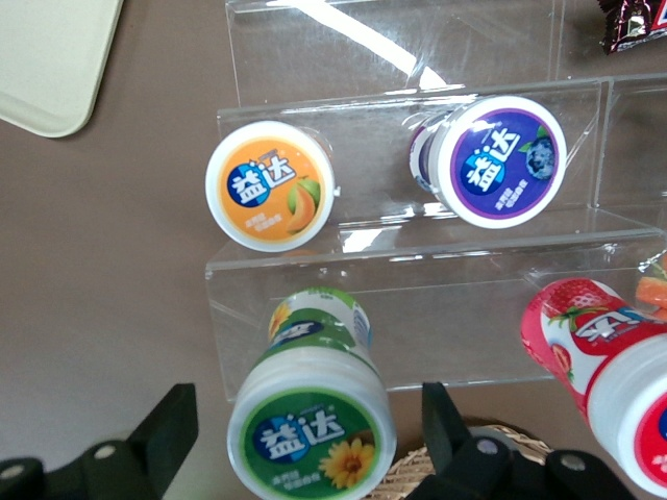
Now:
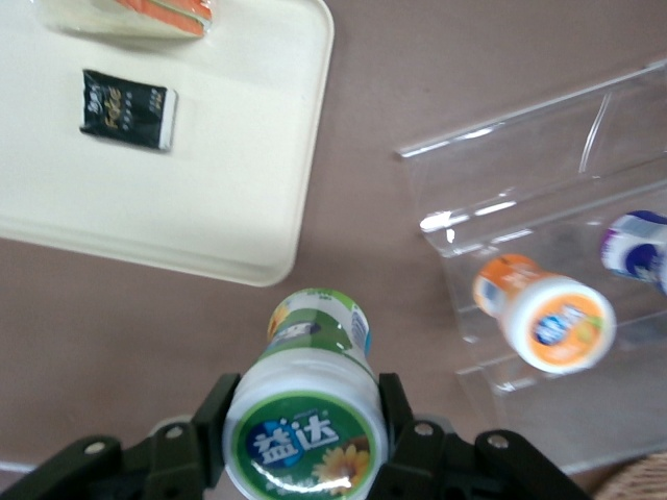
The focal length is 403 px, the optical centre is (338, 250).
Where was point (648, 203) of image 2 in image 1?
hidden
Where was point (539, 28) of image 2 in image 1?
out of view
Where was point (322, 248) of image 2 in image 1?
[131, 110]
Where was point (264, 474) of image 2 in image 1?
moved
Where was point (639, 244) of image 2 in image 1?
[430, 133]
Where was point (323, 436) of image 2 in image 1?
moved
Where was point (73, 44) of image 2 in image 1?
out of view
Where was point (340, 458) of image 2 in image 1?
moved
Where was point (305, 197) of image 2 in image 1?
[117, 40]
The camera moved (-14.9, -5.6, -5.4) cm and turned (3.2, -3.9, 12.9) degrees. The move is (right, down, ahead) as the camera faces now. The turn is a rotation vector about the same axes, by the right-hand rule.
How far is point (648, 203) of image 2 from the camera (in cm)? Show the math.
In image 1: hidden, so can't triangulate
Estimated depth ≈ 37.7 cm
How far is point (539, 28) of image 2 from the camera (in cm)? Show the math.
In image 1: out of view, so can't triangulate
Estimated depth ≈ 35.0 cm
